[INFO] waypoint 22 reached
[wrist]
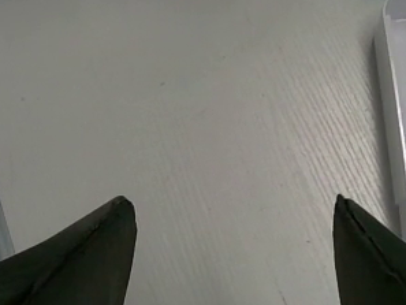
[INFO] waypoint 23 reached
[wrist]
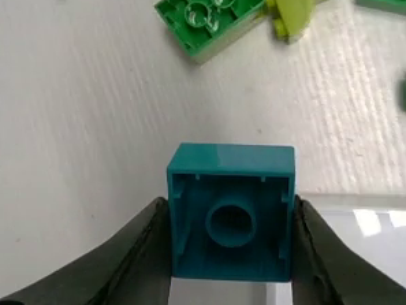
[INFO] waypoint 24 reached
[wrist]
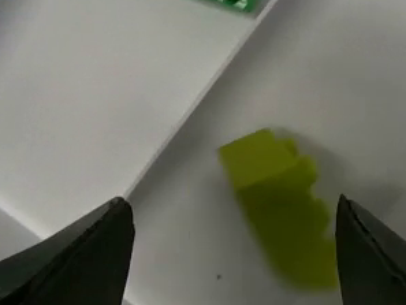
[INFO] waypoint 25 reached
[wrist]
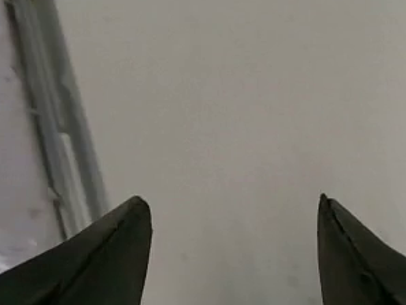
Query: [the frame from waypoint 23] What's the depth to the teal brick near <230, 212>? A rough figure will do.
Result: approx. 15 centimeters
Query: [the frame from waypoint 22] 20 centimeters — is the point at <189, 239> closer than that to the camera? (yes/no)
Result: no
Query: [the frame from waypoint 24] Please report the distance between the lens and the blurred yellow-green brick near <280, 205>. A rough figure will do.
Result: approx. 18 centimeters
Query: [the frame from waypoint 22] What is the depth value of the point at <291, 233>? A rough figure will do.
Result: approx. 35 centimeters
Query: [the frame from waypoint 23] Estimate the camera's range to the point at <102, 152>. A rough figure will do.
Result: approx. 32 centimeters
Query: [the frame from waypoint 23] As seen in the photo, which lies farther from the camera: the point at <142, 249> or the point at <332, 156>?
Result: the point at <332, 156>
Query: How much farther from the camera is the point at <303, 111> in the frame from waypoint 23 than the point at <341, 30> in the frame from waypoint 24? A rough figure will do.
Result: 13 centimeters
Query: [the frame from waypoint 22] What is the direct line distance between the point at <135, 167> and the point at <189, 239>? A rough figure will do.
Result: approx. 6 centimeters
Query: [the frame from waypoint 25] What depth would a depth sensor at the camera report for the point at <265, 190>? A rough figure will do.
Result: approx. 31 centimeters
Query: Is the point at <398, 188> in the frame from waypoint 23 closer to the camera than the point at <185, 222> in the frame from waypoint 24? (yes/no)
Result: no
